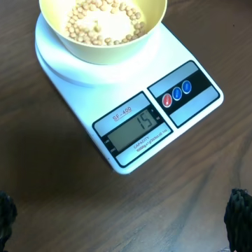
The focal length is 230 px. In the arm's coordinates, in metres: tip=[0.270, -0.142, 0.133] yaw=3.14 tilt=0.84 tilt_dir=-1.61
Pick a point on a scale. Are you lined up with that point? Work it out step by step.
Scale: at (134, 105)
Going straight down, the gripper lands at: (114, 212)
Offset right in the picture ~ 0.018 m
Offset up in the picture ~ 0.107 m
Picture right, in the arm's axes = (cos(yaw), sin(yaw)) = (cos(3.14), sin(3.14)) = (-1.000, 0.002)
Picture up, in the arm's axes = (-sin(yaw), cos(yaw)) = (-0.002, -1.000)
Move = offset right * picture right + offset up * picture up = 0.018 * (-1.000, 0.002) + 0.107 * (-0.002, -1.000) = (-0.018, -0.107) m
Goal = tip + move = (0.270, -0.142) + (-0.018, -0.107) = (0.252, -0.249) m
Length of the move = sqrt((-0.018)**2 + (-0.107)**2) = 0.109 m
Lined up (within 0.02 m)? 0.109 >= 0.02, so no
